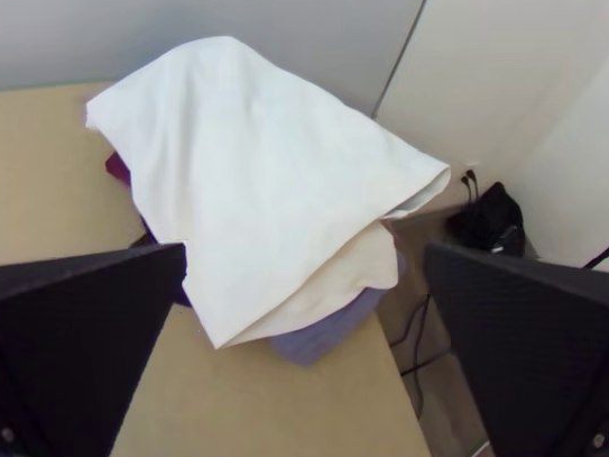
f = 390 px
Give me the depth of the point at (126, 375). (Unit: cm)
The depth is 7.6 centimeters.
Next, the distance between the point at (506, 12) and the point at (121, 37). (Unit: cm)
I'd say 80.2 centimeters.
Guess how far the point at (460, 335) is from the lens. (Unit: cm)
8.8 centimeters, roughly.
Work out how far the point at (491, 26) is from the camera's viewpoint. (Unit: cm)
It's 71.5 centimeters away.
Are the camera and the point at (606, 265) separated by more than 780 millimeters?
yes
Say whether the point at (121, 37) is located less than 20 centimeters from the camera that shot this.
no
